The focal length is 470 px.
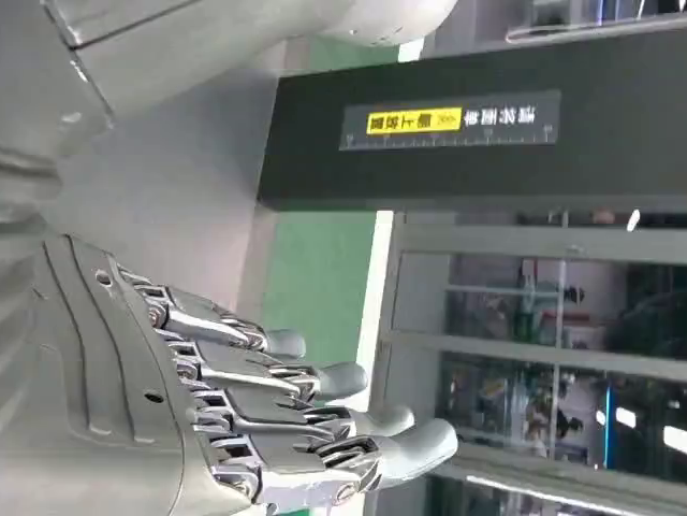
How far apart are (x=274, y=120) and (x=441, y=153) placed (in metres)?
0.19

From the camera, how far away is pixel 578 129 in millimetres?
376

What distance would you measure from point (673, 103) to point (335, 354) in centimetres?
53.0

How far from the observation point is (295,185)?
0.47m

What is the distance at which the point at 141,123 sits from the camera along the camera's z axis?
0.36m

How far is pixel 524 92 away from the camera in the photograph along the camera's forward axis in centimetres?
40.1

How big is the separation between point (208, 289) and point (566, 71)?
374 millimetres

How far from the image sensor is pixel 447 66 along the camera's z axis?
0.44 metres

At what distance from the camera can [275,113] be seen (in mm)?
507

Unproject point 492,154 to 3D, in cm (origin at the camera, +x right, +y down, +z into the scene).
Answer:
(12.9, -9.0, 39.9)

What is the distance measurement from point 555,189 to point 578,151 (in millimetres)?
37

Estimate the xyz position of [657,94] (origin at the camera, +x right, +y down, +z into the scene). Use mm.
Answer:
(250, -130, 359)

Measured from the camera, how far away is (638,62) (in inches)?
14.59

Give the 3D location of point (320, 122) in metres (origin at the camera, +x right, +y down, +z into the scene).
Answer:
(-0.023, -0.139, 0.479)

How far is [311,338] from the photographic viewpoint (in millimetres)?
643

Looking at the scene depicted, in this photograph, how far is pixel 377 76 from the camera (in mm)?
465

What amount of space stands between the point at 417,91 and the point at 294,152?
13.7cm

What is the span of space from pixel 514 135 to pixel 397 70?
0.14m
